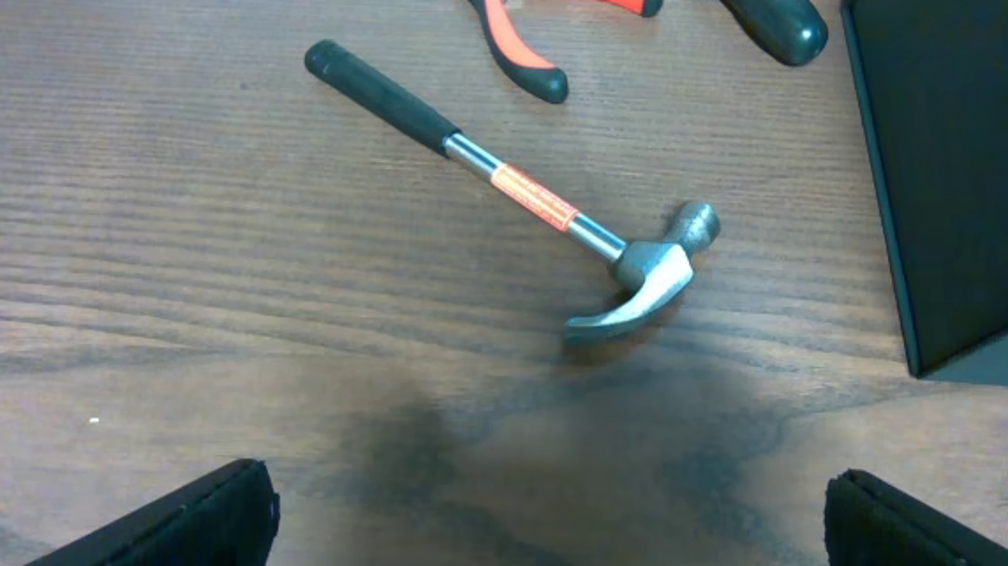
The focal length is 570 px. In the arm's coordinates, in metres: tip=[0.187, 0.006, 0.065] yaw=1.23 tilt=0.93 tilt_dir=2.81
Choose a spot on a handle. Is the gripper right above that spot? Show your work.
Handle: pixel (335, 66)
Going straight down, the gripper lands at: (553, 536)
Gap right in the image ≈ -0.091 m
Gap up in the image ≈ 0.176 m
Image right, in the arm's axes = (cos(yaw), sin(yaw)) = (cos(1.23), sin(1.23)) = (0.334, 0.942)
Image up, in the arm's axes = (-sin(yaw), cos(yaw)) = (-0.942, 0.334)
Move = gap right · image right + gap up · image up = -0.091 · (0.334, 0.942) + 0.176 · (-0.942, 0.334) = (-0.196, -0.027) m
Target = tip + move = (0.187, 0.006) + (-0.196, -0.027) = (-0.009, -0.021) m
Distance to move = √((-0.196)² + (-0.027)²) = 0.198 m
Lined up (within 0.02 m)? 0.198 ≥ 0.02, so no
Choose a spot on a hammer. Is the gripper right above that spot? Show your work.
Hammer: pixel (649, 265)
Going straight down, the gripper lands at: (553, 536)
Gap right in the image ≈ 0.030 m
Gap up in the image ≈ 0.079 m
Image right, in the arm's axes = (cos(yaw), sin(yaw)) = (cos(1.23), sin(1.23)) = (0.334, 0.942)
Image up, in the arm's axes = (-sin(yaw), cos(yaw)) = (-0.942, 0.334)
Move = gap right · image right + gap up · image up = 0.030 · (0.334, 0.942) + 0.079 · (-0.942, 0.334) = (-0.064, 0.055) m
Target = tip + move = (0.187, 0.006) + (-0.064, 0.055) = (0.123, 0.061) m
Distance to move = √((-0.064)² + 0.055²) = 0.084 m
Lined up (within 0.02 m)? 0.084 ≥ 0.02, so no
